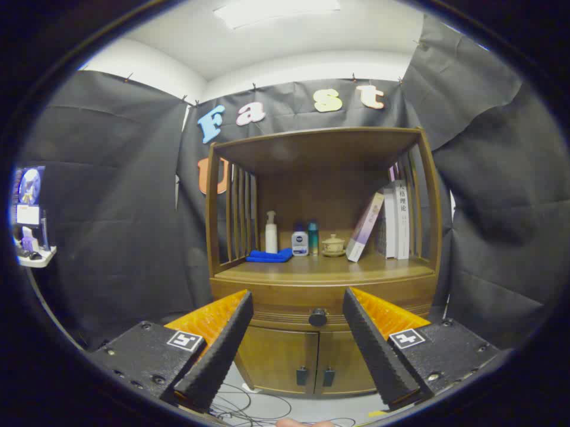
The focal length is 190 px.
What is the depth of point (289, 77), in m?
1.280
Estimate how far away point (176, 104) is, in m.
1.058
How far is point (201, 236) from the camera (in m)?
1.079
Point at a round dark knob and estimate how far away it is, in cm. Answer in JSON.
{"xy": [317, 318], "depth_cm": 32.4}
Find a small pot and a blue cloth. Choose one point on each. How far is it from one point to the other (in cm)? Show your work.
Small pot: pixel (333, 244), depth ≈ 63.1 cm
Blue cloth: pixel (259, 257), depth ≈ 58.9 cm
Offset across the image ≈ 24.4 cm
Depth offset = 63.1 - 58.9 = 4.2 cm
Distance = sqrt(offset across the image^2 + depth offset^2) = sqrt(24.4^2 + 4.2^2) = 24.8 cm
